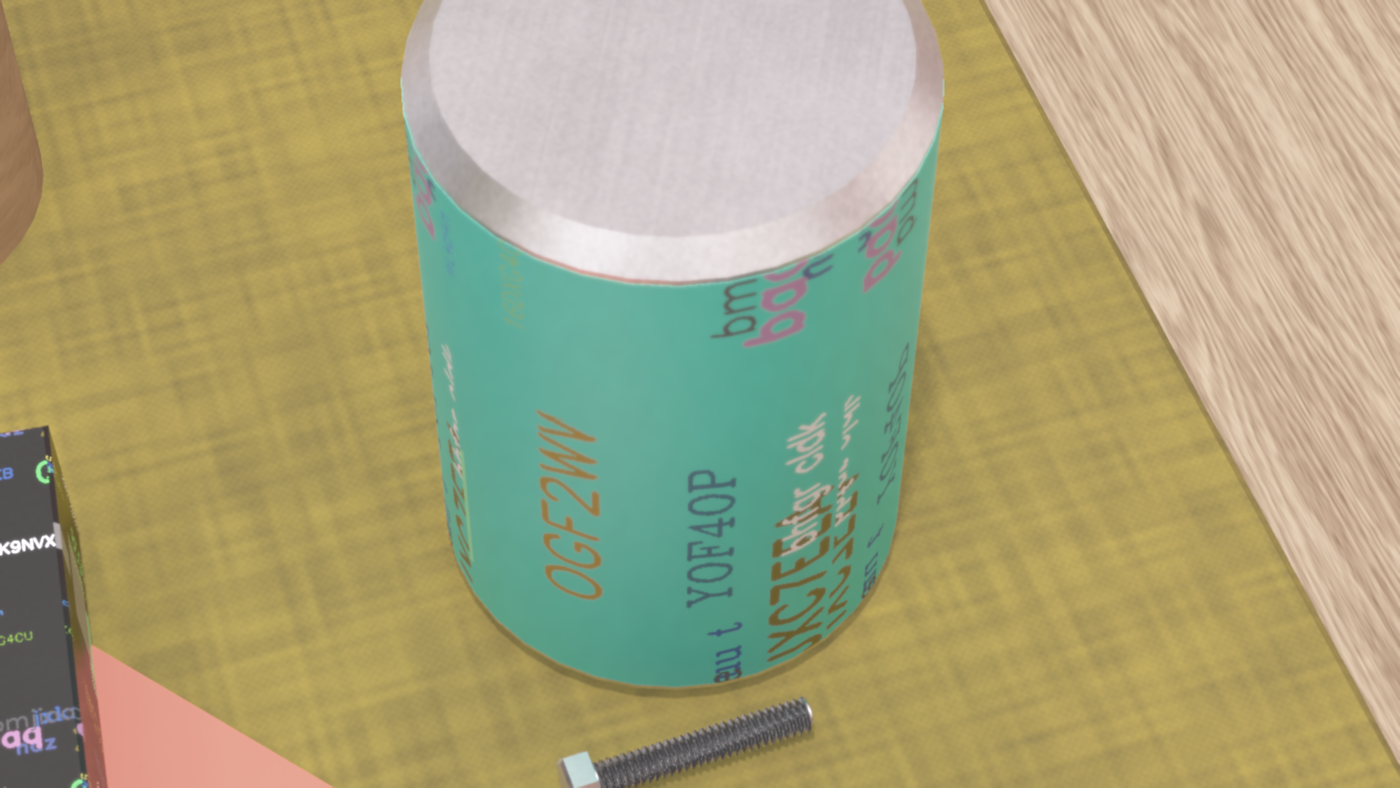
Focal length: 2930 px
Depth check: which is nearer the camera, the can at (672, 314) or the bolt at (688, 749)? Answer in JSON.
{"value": "can"}
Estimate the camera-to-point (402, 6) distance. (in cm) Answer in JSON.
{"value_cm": 55.3}
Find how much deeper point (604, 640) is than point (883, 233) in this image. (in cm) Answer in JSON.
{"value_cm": 6.0}
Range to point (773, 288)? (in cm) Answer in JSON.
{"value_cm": 38.3}
